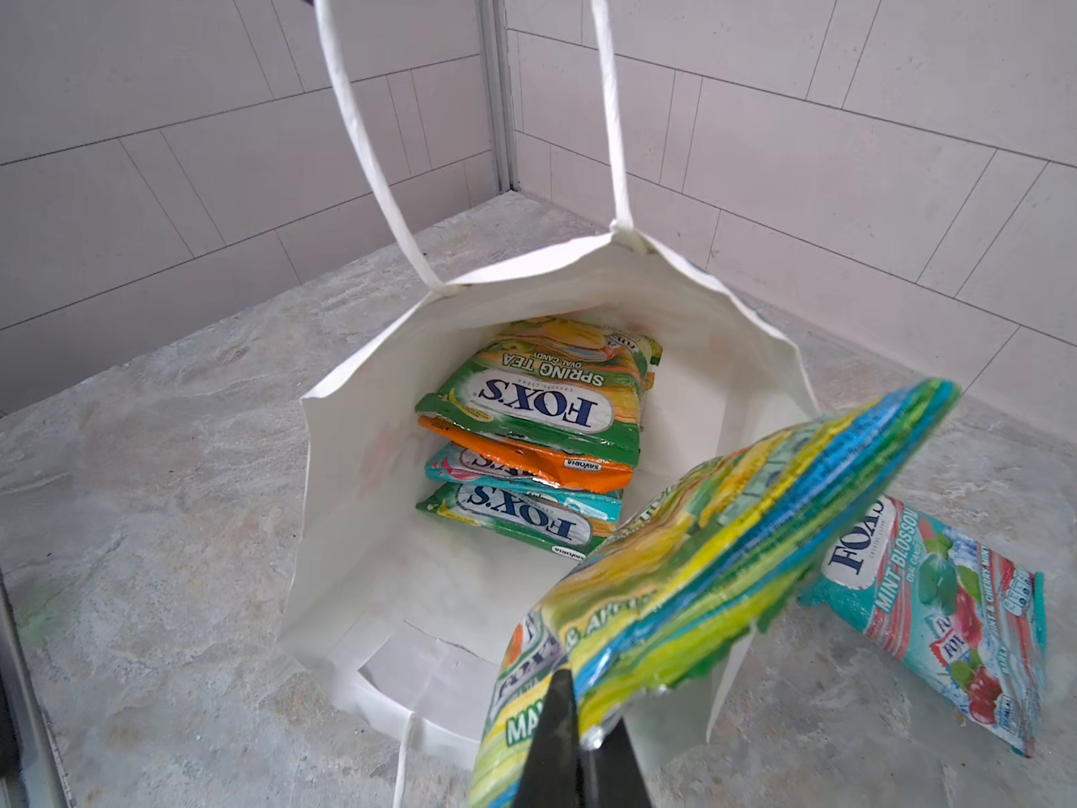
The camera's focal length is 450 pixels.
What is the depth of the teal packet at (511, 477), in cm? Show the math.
Real size ≈ 13.3 cm
Edges: (431, 458), (621, 505)
Size in the image = √((621 - 431)² + (505 - 458)²) = 196 px
Distance from the camera = focal length × real size / size in the image = 450 × 13.3 / 196 = 30.5 cm
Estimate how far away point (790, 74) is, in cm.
46.2
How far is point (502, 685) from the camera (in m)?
0.122
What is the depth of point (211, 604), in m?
0.339
